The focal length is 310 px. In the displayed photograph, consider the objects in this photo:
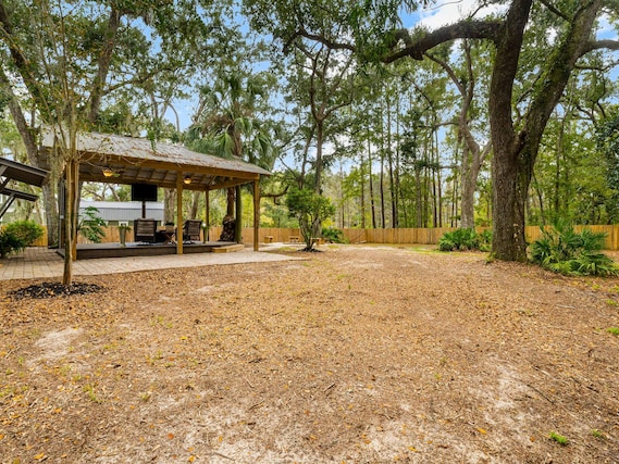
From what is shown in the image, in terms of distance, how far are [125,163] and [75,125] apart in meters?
3.93

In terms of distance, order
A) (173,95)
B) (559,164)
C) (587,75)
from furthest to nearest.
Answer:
(559,164)
(587,75)
(173,95)

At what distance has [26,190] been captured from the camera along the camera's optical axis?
1957cm

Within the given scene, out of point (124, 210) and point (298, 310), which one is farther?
point (124, 210)

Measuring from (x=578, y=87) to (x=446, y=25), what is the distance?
12110mm

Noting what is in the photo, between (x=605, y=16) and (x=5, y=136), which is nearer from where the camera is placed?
(x=605, y=16)

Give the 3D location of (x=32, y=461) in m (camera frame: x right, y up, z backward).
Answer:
(-1.32, -1.09, -1.46)

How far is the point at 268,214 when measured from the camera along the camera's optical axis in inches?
1211

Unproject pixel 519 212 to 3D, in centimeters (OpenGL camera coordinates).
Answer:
(492, 46, -737)

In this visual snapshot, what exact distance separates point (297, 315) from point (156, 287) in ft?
8.61

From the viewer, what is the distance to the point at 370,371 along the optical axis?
2448 millimetres

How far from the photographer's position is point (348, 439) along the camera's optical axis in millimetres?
1702

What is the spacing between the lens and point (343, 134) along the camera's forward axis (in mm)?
18332

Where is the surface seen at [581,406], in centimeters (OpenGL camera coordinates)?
(178, -115, -207)

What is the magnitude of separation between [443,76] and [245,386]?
745 inches

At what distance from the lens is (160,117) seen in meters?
15.8

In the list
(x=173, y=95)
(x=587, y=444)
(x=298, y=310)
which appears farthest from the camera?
(x=173, y=95)

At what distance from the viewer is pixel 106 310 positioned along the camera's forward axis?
12.2 feet

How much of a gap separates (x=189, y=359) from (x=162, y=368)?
23cm

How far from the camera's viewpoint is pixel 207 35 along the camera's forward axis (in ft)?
29.2

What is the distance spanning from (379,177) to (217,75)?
16.0 metres

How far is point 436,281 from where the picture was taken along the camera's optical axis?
18.6 ft

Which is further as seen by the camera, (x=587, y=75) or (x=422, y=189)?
(x=422, y=189)
